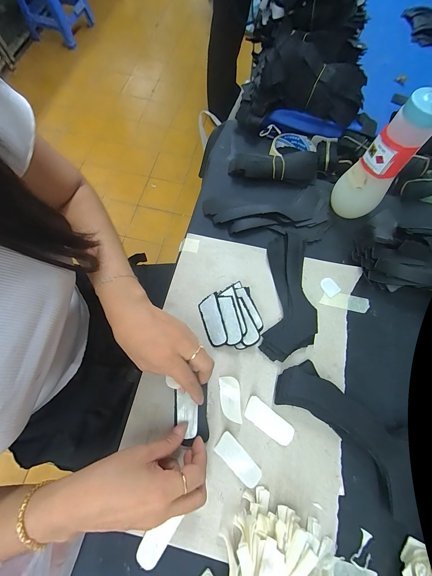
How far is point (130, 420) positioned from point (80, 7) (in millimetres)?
2651

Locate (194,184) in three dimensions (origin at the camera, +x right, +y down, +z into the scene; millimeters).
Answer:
(-117, -557, 1303)

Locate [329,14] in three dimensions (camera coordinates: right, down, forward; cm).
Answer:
(20.6, -49.5, 43.8)

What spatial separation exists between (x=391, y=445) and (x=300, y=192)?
1.262ft

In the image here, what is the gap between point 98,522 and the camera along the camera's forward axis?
0.214m

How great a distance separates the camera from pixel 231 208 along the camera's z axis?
0.402 m

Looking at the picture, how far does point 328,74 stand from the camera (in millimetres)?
421

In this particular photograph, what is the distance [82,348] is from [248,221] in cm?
32.1

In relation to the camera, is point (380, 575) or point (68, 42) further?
point (68, 42)

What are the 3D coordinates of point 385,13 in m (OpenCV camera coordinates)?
(0.380, -0.615, 0.543)

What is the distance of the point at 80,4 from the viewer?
166.3 centimetres

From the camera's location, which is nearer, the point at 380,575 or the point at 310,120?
the point at 380,575

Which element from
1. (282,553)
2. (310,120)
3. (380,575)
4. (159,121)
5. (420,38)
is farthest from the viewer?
(159,121)

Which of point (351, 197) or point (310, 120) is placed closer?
point (351, 197)

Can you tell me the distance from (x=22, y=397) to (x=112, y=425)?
237 mm

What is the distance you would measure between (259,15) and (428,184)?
0.507 m

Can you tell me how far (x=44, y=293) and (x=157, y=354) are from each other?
0.116 m

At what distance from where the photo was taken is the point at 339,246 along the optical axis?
392mm

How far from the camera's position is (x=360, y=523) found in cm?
28.1

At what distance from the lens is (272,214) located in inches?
15.73

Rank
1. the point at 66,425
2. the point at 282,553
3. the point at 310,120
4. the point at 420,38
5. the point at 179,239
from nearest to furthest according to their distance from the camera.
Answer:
the point at 282,553 → the point at 66,425 → the point at 310,120 → the point at 420,38 → the point at 179,239

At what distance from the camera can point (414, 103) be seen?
0.264m

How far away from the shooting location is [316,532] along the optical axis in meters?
0.268
